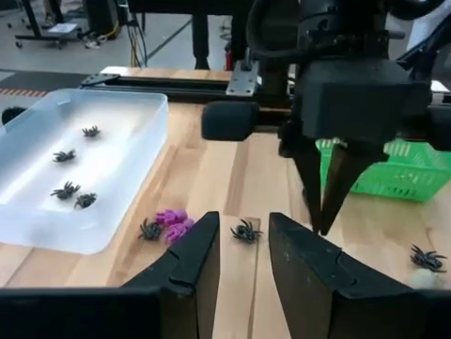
Operator: Is the green tray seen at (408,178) on the left or right of the gripper as seen in the photo?
Robot: right
Operator: After going 400 mm forward, am I still short of the green tray?
Robot: no
Operator: How far off is the black spider seen at (245,234) from whoever took this picture, in mm?
Robot: 319 mm
Operator: in gripper-cam coordinates, is the black spider seen at (245,234) an up move or a down move?
Robot: down
